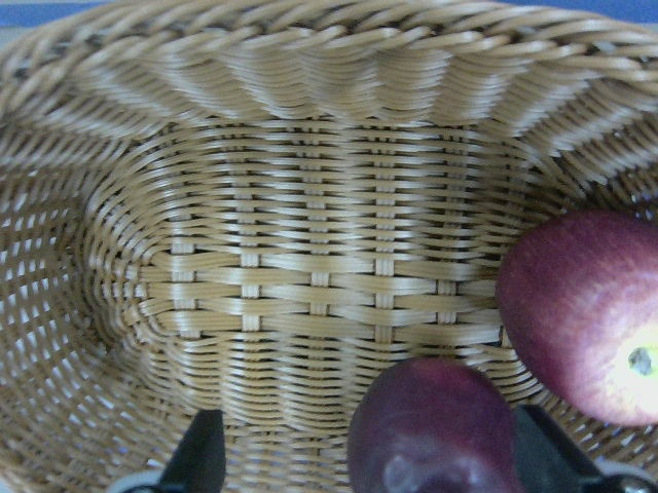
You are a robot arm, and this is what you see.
**The gripper needs to line up with the wicker basket at (309, 258); what side-to-side move does that take?**
Left by 22 mm.

**From fingertips to the red apple at (586, 319), what's the distance?**
82 mm.

**Relative to the gripper, where exactly is the dark maroon apple at (432, 432): left/right, above/below, ahead/behind?**
Right by 28 mm, then down by 18 mm, then forward by 25 mm.

**After going 30 mm forward, am I still short of the wicker basket at (309, 258)?**
Yes.

**Wrist camera view: which way, up or down, to aim the gripper at the wicker basket at (309, 258)?**
Up.

